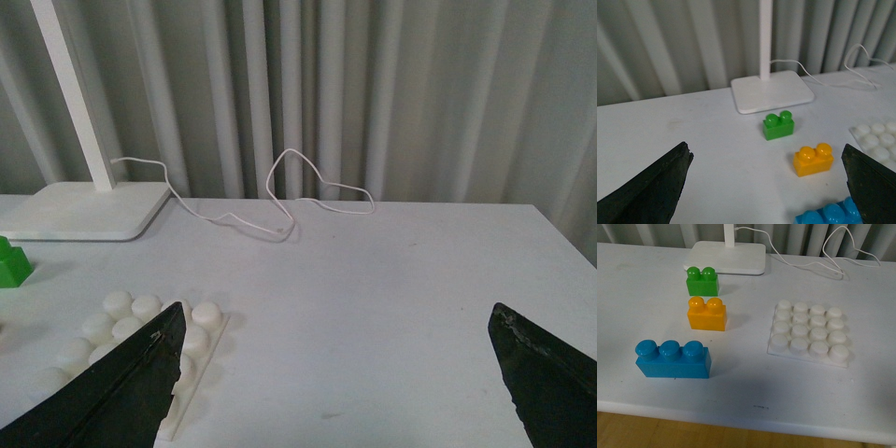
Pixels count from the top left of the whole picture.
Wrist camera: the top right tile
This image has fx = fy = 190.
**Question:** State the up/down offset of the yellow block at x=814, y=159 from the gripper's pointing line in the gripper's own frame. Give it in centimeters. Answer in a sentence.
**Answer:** Relative to where the jaws point in the wrist view, the yellow block at x=814, y=159 is 16.7 cm down.

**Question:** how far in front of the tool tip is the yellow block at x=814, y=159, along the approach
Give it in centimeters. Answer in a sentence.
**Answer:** The yellow block at x=814, y=159 lies ahead of the gripper tips, along the gripper axis, by 16.7 cm.

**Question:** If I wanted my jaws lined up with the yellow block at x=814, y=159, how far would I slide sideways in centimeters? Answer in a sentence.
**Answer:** The horizontal offset in the image from the tool tip to the yellow block at x=814, y=159 is 11.0 cm to the right.

